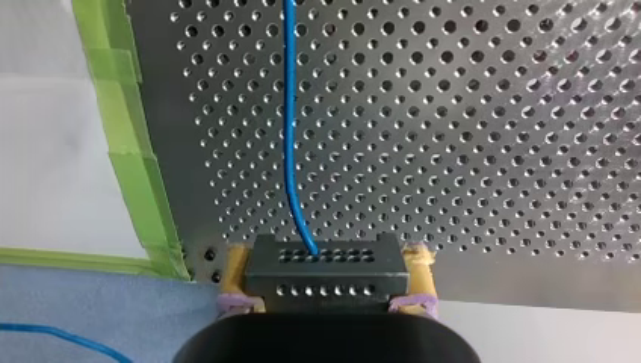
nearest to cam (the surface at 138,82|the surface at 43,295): The surface at 138,82
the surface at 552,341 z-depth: 0.454 metres
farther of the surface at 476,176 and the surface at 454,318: The surface at 454,318
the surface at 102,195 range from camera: 0.435 metres
